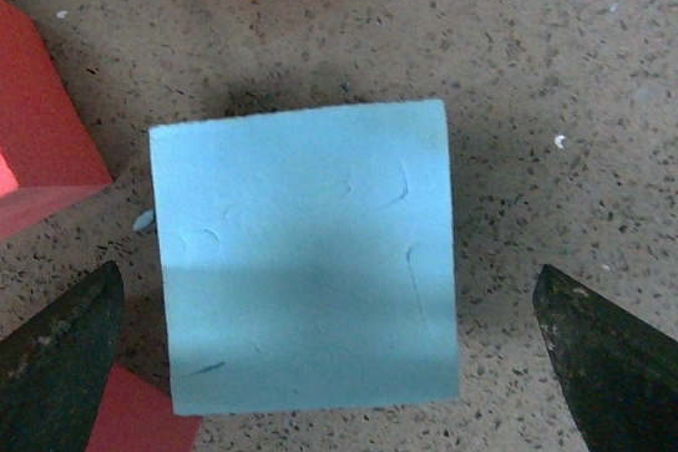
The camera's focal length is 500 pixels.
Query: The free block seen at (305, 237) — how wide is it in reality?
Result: 5.6 cm
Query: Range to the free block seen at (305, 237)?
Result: 9.6 cm
